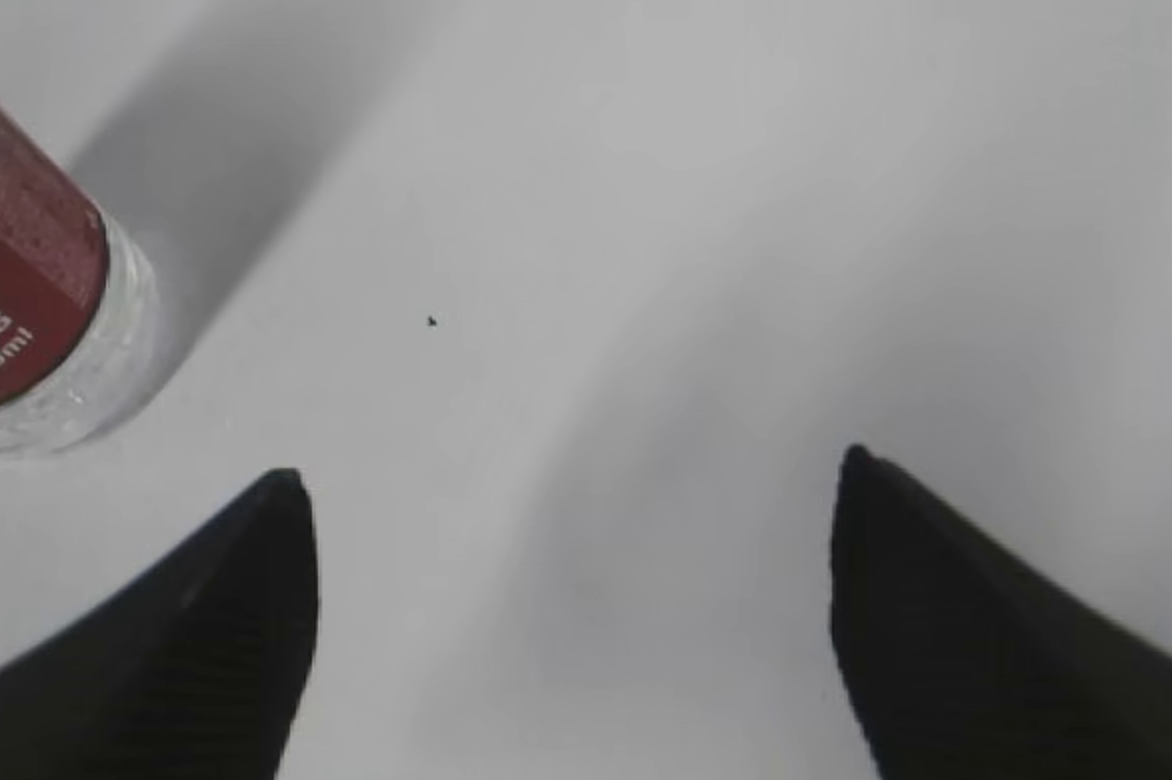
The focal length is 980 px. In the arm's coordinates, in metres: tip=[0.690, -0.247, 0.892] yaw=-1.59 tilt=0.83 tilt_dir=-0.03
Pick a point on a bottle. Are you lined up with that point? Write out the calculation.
Bottle: pixel (47, 291)
Spot straight below the gripper: (557, 617)
Gap right in the image ≈ -0.102 m
Gap up in the image ≈ 0.059 m
Image right, in the arm's axes = (cos(yaw), sin(yaw)) = (cos(-1.59), sin(-1.59)) = (-0.019, -1.000)
Image up, in the arm's axes = (-sin(yaw), cos(yaw)) = (1.000, -0.019)
Move = gap right · image right + gap up · image up = -0.102 · (-0.019, -1.000) + 0.059 · (1.000, -0.019) = (0.061, 0.101) m
New position = tip + move = (0.690, -0.247) + (0.061, 0.101) = (0.751, -0.146) m
Distance to move = √(0.061² + 0.101²) = 0.118 m
Lined up (within 0.02 m)? 0.118 ≥ 0.02, so no
